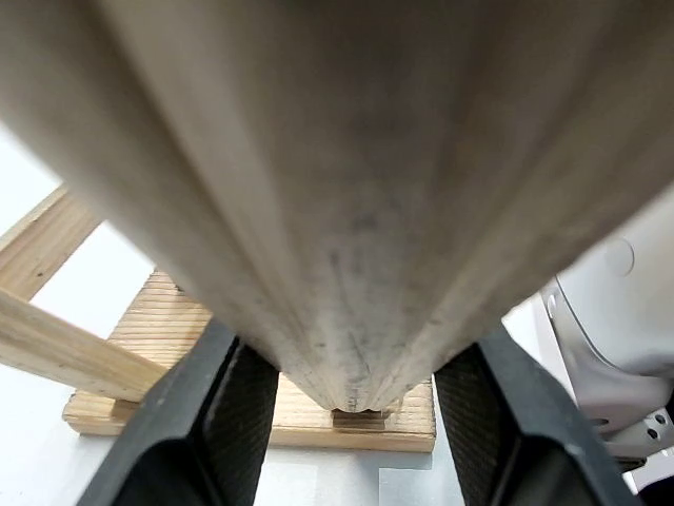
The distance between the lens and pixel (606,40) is 27 millimeters.
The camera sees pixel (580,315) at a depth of 203 millimeters.
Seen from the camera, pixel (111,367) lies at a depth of 157 millimeters.
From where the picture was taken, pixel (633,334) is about 174 millimeters away.
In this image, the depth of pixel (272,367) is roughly 80 millimeters.
